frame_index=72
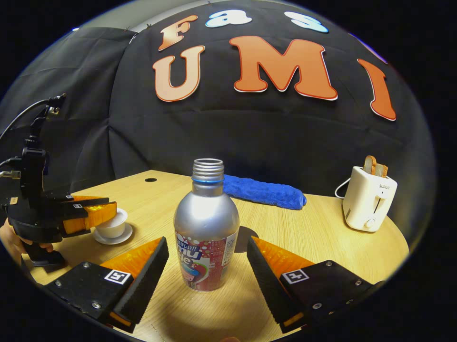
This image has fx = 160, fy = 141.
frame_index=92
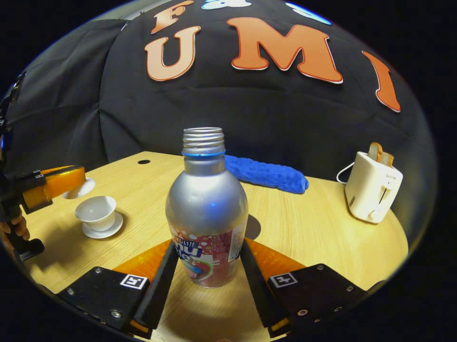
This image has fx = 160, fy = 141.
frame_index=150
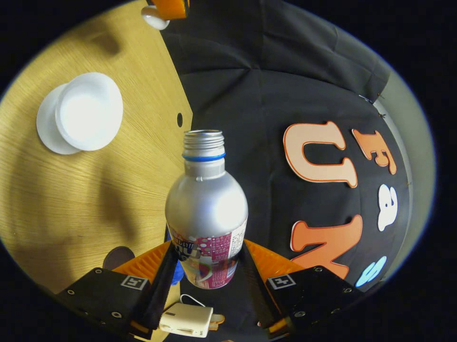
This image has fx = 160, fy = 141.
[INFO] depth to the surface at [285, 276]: 7 cm
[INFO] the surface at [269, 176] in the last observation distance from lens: 49 cm
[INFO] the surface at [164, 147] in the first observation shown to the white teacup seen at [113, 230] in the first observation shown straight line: 52 cm
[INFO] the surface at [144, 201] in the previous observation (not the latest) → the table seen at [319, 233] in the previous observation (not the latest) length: 41 cm
